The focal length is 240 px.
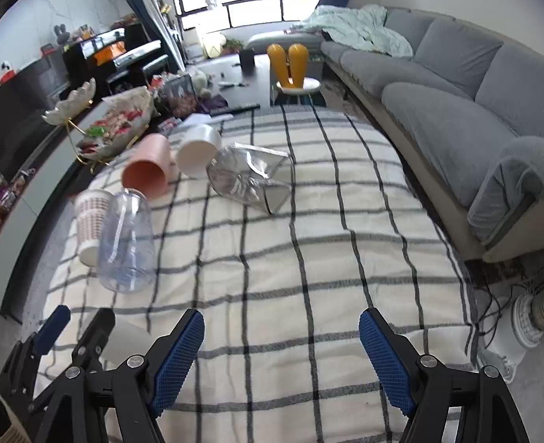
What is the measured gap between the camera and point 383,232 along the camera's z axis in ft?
0.816

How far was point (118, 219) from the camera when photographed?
23.8cm

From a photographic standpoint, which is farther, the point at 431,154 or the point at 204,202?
the point at 431,154

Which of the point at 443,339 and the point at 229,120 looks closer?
the point at 443,339

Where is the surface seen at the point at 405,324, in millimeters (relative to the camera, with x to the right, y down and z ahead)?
(125, 93, 187)

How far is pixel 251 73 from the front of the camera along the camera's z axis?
3.458 ft

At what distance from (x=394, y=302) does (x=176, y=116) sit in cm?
81.8

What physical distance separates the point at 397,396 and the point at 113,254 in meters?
0.259

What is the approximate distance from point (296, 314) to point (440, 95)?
3.586 feet

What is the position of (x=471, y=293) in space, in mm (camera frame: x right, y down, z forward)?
(220, 72, 191)

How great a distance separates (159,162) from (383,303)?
0.326 m

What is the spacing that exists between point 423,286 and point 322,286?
0.109 metres

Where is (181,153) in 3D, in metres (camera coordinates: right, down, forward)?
(-0.128, -0.098, 0.317)

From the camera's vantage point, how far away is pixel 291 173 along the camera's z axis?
327 mm

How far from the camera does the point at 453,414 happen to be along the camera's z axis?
4.61 inches

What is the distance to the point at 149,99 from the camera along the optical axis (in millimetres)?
623

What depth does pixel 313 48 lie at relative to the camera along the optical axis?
1.856 meters

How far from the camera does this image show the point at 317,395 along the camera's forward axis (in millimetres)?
160

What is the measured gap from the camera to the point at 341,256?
0.241 m

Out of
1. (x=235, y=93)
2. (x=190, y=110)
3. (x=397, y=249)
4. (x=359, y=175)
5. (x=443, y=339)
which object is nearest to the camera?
(x=443, y=339)

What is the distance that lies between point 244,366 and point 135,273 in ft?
0.470

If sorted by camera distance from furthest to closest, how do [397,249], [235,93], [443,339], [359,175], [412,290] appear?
1. [235,93]
2. [359,175]
3. [397,249]
4. [412,290]
5. [443,339]

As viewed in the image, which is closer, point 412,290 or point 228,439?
point 228,439
